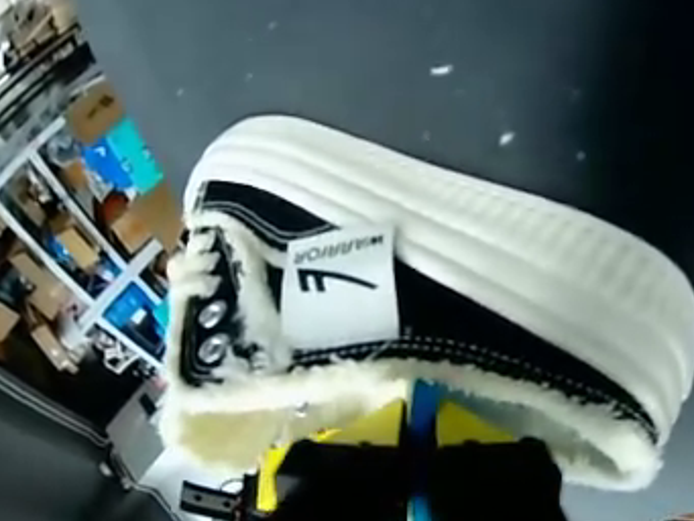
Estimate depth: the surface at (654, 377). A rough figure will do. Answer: 80 mm.
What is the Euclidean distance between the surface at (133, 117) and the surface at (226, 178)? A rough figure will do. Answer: 345 mm.
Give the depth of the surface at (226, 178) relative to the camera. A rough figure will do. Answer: 184 mm.
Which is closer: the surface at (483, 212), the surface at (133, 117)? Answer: The surface at (483, 212).
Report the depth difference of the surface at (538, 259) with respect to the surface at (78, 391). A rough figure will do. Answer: -3084 mm.
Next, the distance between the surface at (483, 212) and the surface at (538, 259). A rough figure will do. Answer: 22 mm.
